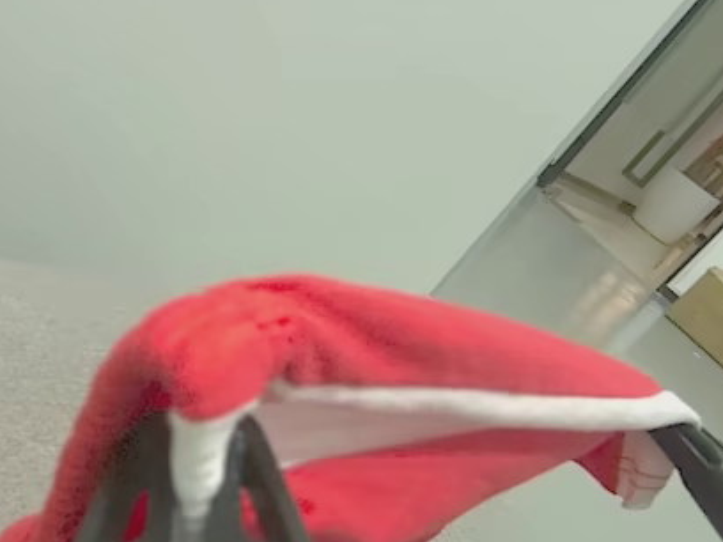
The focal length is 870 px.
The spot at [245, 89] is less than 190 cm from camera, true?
yes

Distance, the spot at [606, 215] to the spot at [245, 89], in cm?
362.8

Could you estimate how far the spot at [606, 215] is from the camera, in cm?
426.5

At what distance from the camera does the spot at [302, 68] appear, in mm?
855

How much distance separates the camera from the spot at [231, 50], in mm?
796

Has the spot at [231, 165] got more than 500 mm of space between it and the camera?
yes

